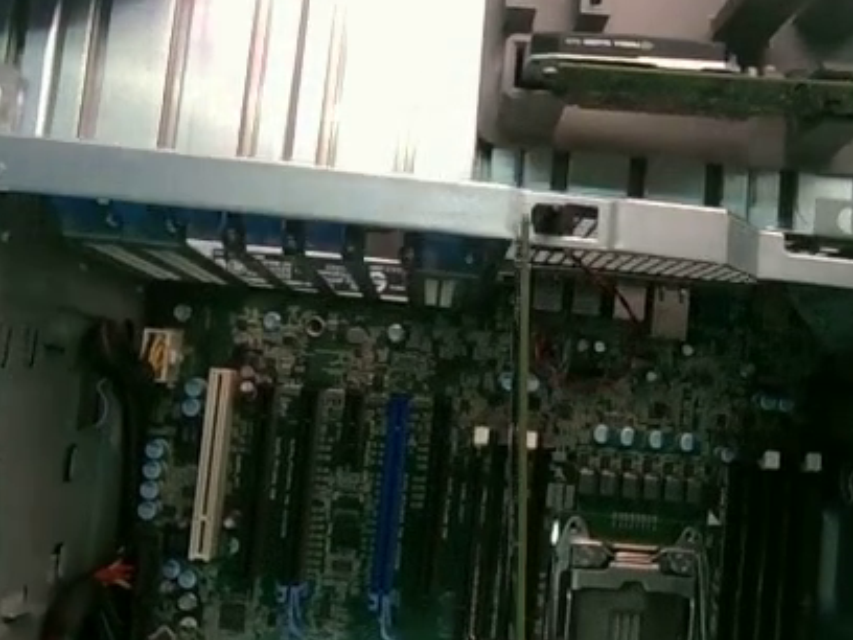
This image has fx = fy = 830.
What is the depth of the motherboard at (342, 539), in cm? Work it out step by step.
Real size: about 27.5 cm
Opposite edges: (134, 547), (723, 525)
Size in the image = sqrt((723 - 134)^2 + (547 - 525)^2) = 589 px
Distance from the camera = focal length * real size / size in the image = 830 * 27.5 / 589 = 38.8 cm
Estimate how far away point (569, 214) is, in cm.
24.8
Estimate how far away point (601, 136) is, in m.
0.42
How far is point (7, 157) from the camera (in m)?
0.24
